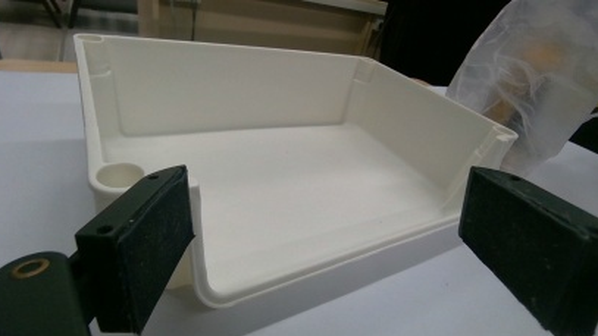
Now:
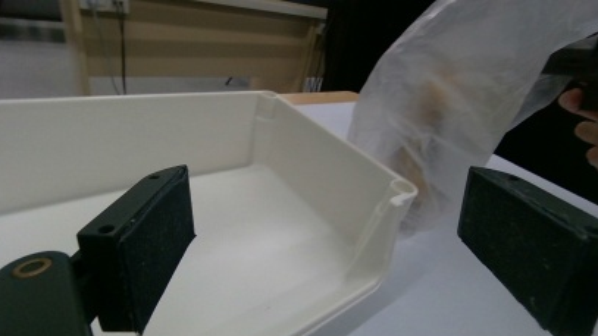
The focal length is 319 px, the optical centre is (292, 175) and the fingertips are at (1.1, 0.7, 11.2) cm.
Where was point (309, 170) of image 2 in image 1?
[403, 126]
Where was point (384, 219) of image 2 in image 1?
[486, 157]
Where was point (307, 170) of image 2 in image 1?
[401, 126]
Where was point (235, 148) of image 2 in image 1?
[330, 107]
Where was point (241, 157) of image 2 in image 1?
[335, 115]
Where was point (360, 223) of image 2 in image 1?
[454, 169]
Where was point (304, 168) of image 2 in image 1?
[398, 124]
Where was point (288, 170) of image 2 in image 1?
[380, 128]
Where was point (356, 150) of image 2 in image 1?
[455, 103]
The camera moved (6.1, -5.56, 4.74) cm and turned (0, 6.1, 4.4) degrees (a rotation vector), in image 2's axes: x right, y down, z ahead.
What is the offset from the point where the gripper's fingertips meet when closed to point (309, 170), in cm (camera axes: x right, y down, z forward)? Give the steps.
Match in image 1: (403, 126)
Lens distortion: small
Without the rotation = (403, 126) rotated by (0, -6.1, -4.4) degrees = (362, 121)
Shift in x = 362 − 309 = 53 px
Pixels from centre = 362 − 292 = 70 px
Depth = (focal length × move right − pixels from centre × move ahead) ÷ shift = (319 × 6.1 − 70 × 4.74) ÷ 53 = (1945.9 − 331.8) ÷ 53 = 1614.1 ÷ 53 = 30.5 cm
Right of the camera = (x − centre x) × depth ÷ focal length = (309 − 292) × 30.5 ÷ 319 = 1.6 cm
Down from the camera = (y − centre y) × depth ÷ focal length = (170 − 175) × 30.5 ÷ 319 = -0.5 cm
From the fingertips = (right, down, depth) − fingertips = (1.6, -0.5, 30.5) − (1.1, 0.7, 11.2) = (0.5, -1.2, 19.3) cm
Between the fingers? no
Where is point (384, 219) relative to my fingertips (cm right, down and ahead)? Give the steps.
Match in image 1: (486, 157)
Lens distortion: small
Without the rotation = (486, 157) rotated by (0, -6.1, -4.4) degrees = (440, 145)
Shift in y = 145 − 219 = -74 px
Pixels from centre = 145 − 175 = -30 px
Depth = (focal length × move down − pixels from centre × move ahead) ÷ shift = (319 × (-5.56) − (-30) × 4.74) ÷ (-74) = (-1773.64 − (-142.2)) ÷ (-74) = -1631.44 ÷ (-74) = 22.0 cm
Right of the camera = (x − centre x) × depth ÷ focal length = (384 − 292) × 22.0 ÷ 319 = 6.3 cm
Down from the camera = (y − centre y) × depth ÷ focal length = (219 − 175) × 22.0 ÷ 319 = 3.0 cm
From the fingertips = (right, down, depth) − fingertips = (6.3, 3.0, 22.0) − (1.1, 0.7, 11.2) = (5.2, 2.3, 10.8) cm
Between the fingers? no
